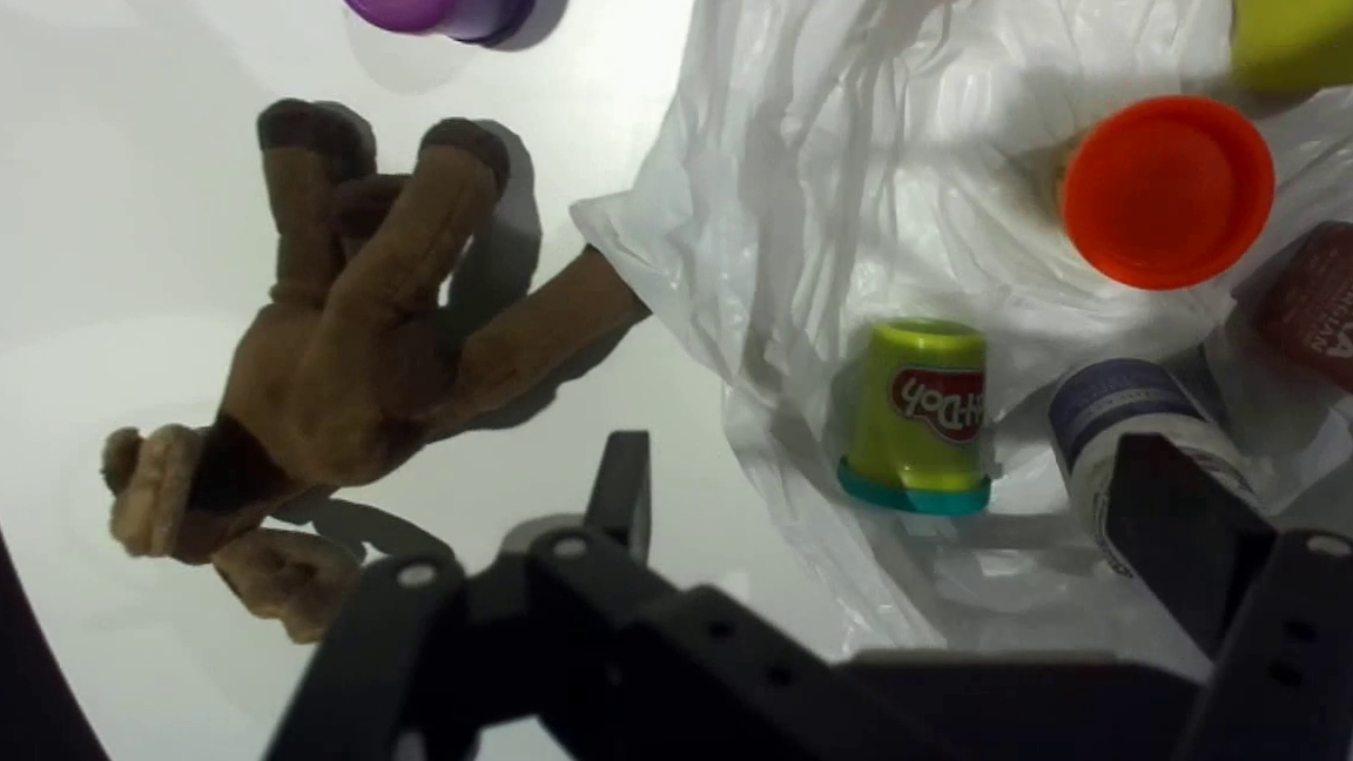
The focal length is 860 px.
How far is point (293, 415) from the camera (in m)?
0.266
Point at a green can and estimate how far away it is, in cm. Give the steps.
Position in the image: (908, 469)
Edges: (856, 409), (982, 421)
Span in the image = sqrt((982 - 856)^2 + (421 - 409)^2) = 127 px
True span ≈ 4.0 cm
Distance = focal length * true span / span in the image = 860 * 4.0 / 127 = 27.1 cm
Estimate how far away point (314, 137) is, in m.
0.299
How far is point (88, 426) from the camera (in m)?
0.384
